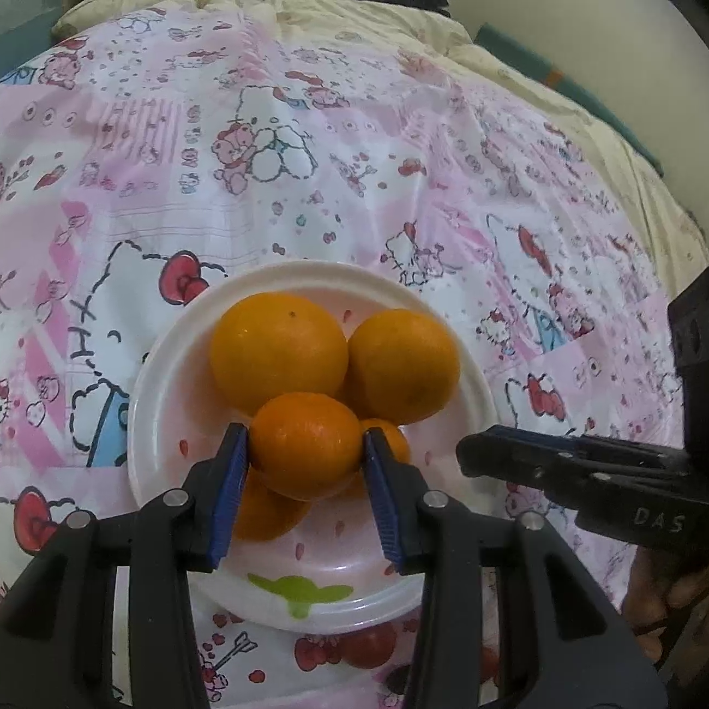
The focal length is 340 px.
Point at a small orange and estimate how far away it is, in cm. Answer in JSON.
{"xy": [306, 439], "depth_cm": 10.5}
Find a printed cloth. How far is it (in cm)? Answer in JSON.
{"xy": [176, 149], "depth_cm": 23.1}
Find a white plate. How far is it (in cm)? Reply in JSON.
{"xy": [179, 417], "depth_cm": 15.4}
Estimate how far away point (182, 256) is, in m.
0.194
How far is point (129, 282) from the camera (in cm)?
17.7
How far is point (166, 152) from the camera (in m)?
0.225
